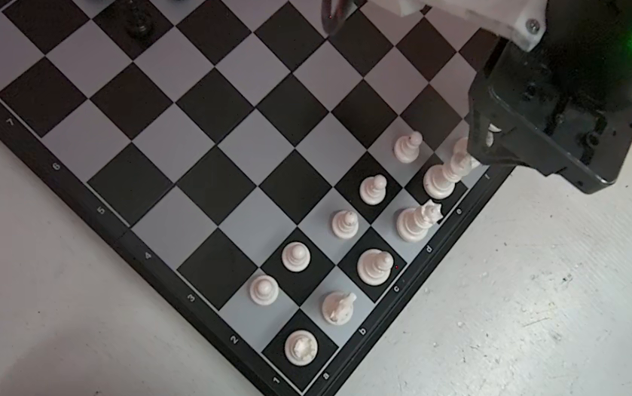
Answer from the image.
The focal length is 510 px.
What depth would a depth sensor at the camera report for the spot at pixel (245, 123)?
31.3 cm.
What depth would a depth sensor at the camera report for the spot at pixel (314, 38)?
33.1 cm.
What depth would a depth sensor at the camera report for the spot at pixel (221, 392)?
29.0 cm.
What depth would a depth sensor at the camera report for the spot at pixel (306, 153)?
31.3 cm.
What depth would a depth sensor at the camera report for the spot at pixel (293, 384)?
28.0 cm.
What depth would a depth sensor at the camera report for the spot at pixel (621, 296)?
33.6 cm.
